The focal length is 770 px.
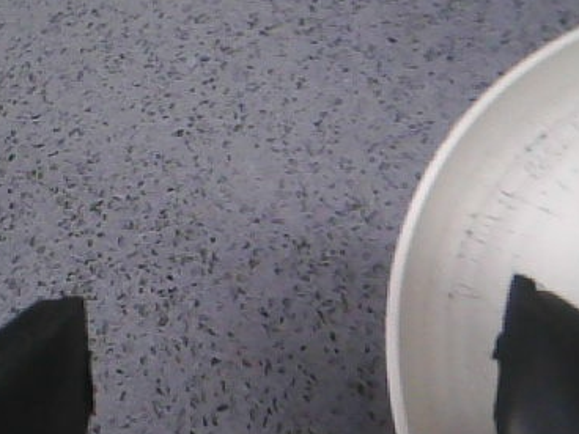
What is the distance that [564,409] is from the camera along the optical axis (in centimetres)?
9.3

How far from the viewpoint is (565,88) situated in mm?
223

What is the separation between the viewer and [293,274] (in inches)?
9.35

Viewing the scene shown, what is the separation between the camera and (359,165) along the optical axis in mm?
246

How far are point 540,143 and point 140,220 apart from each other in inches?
5.00

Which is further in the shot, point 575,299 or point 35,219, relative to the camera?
point 35,219

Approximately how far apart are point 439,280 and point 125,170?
4.46 inches

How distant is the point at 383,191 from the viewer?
0.791ft

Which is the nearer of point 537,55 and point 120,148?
point 537,55

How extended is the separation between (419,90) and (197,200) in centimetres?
8.1

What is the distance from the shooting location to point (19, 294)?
0.252 m

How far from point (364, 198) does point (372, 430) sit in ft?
0.224

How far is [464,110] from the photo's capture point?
246 mm

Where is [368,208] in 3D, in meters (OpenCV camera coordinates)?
(0.025, -0.003, 0.240)

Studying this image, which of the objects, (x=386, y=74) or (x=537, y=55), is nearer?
(x=537, y=55)

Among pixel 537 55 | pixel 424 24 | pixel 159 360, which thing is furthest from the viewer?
pixel 424 24

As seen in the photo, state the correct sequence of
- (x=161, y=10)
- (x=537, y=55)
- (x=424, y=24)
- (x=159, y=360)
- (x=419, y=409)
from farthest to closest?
1. (x=161, y=10)
2. (x=424, y=24)
3. (x=159, y=360)
4. (x=537, y=55)
5. (x=419, y=409)

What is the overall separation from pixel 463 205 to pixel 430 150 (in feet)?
0.102

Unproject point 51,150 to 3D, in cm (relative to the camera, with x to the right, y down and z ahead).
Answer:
(-8.3, -2.3, 27.1)

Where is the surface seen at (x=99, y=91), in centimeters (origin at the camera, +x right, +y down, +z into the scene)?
(-6.8, -4.5, 27.6)

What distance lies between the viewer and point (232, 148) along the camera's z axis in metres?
0.257

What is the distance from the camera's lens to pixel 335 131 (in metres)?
0.251

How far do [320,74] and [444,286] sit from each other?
8.8cm
